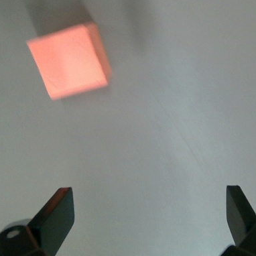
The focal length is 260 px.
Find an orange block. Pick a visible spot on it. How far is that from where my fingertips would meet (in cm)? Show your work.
Where the fingertips would meet: pixel (150, 190), depth ≈ 16.4 cm
Orange block: pixel (70, 59), depth ≈ 26.5 cm
Ahead = object depth - fingertip depth = 26.5 - 16.4 = 10.1 cm
Right of the fingertips ≈ -8.8 cm
Down from the fingertips ≈ -9.7 cm
Straight-line distance = √(ahead² + right² + down²) = √(10.1² + (-8.8)² + (-9.7)²) = 16.5 cm
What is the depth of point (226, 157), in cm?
39.0
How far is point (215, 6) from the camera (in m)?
0.318
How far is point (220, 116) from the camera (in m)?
0.368
